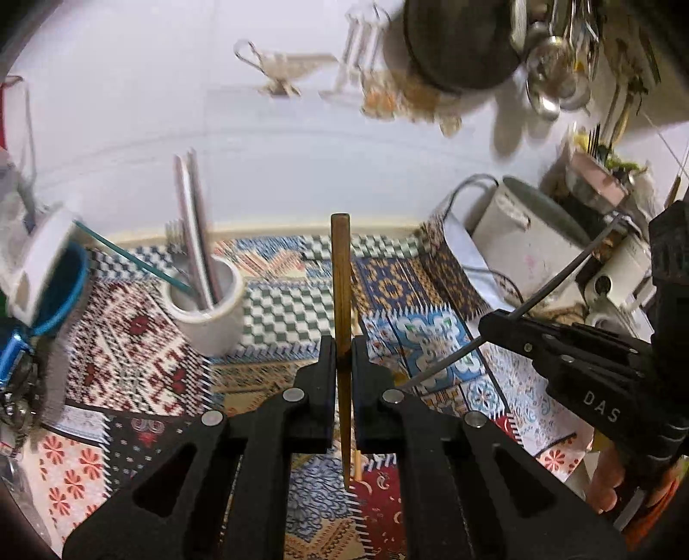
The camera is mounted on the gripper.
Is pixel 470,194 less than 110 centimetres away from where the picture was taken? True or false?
True.
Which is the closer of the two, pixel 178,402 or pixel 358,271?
Pixel 178,402.
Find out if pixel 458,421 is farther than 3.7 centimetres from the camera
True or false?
True.
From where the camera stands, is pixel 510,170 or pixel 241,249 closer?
Pixel 241,249.
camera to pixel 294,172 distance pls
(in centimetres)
About 37.8 centimetres.
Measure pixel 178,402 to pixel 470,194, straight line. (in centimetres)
About 62.9 centimetres.
